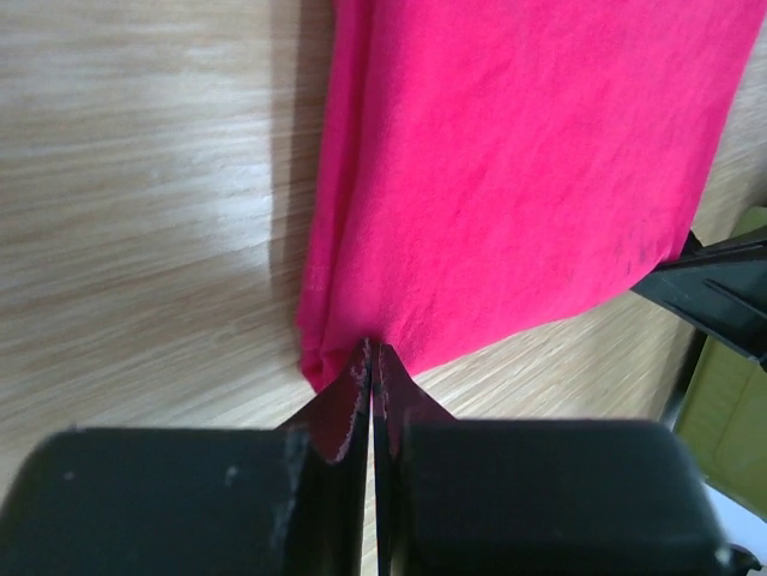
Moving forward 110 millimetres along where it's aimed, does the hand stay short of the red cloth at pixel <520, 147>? No.
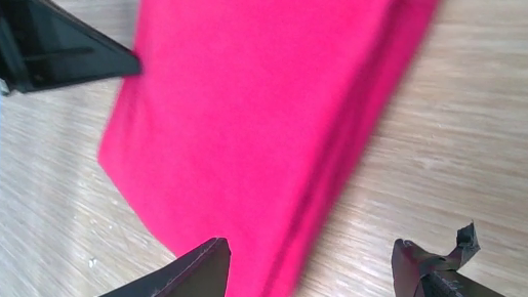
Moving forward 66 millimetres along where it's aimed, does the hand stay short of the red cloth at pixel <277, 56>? Yes.
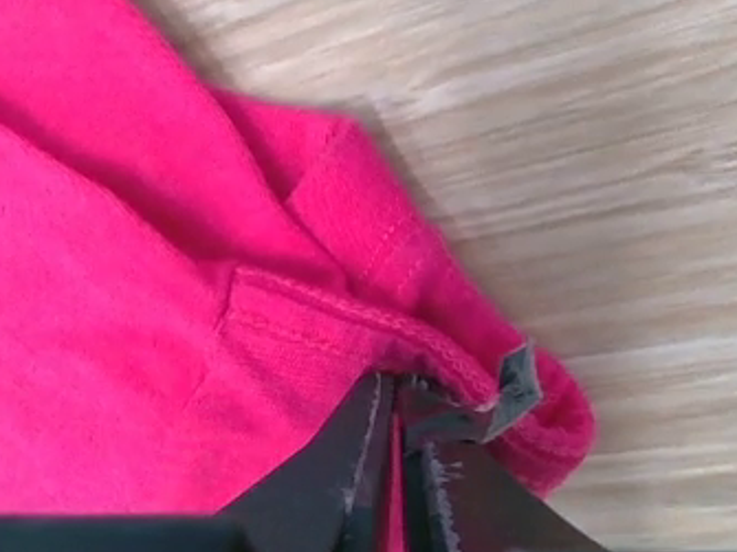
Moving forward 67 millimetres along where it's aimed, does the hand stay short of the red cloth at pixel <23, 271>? No.
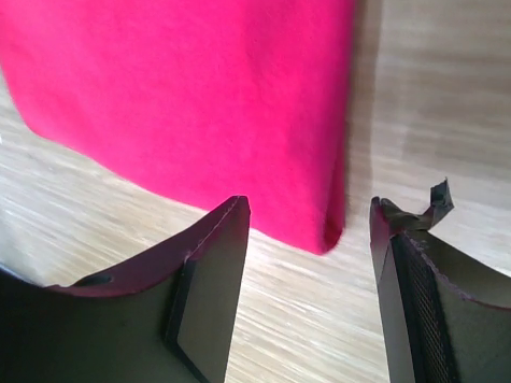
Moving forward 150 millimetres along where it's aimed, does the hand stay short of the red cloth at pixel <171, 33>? No.
